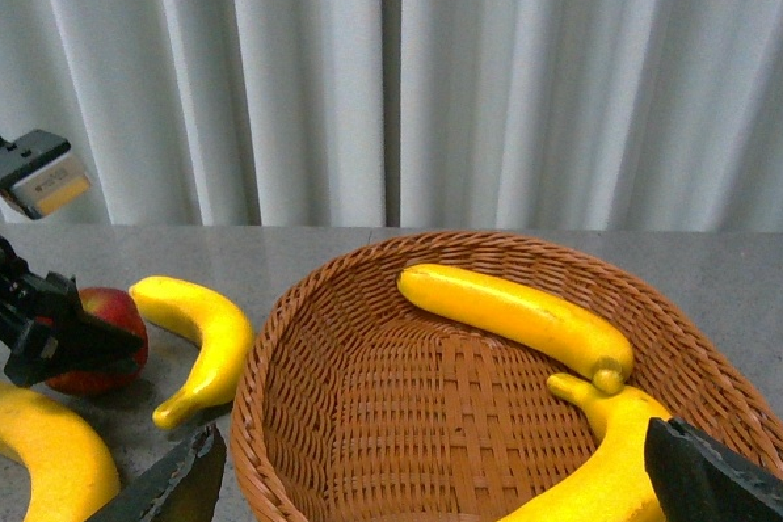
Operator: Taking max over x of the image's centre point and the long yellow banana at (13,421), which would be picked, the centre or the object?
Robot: the centre
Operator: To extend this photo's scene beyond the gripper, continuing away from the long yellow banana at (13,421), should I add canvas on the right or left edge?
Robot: right
